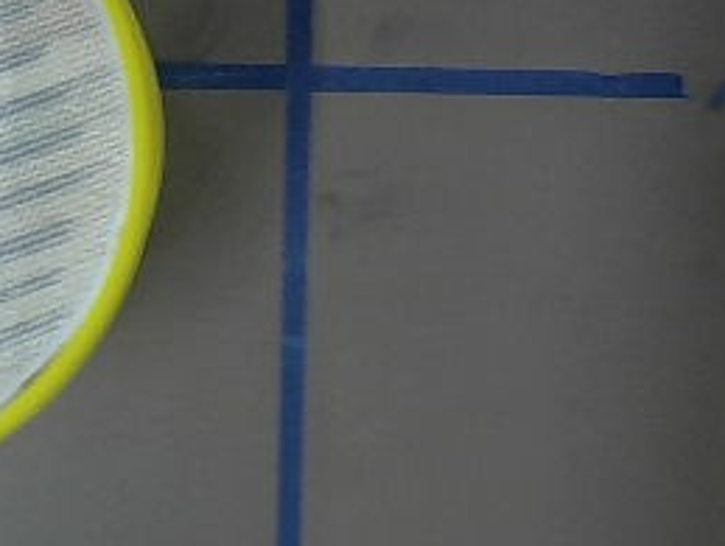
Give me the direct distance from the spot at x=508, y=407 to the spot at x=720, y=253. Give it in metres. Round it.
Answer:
Around 0.10 metres
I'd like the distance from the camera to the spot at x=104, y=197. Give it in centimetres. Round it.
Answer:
Around 41 centimetres
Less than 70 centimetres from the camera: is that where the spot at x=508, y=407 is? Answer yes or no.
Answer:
Yes
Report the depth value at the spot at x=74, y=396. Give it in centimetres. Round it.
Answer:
Around 50 centimetres
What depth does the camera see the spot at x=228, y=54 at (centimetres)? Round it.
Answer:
Around 49 centimetres
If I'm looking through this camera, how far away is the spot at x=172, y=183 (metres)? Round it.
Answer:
Around 0.50 metres
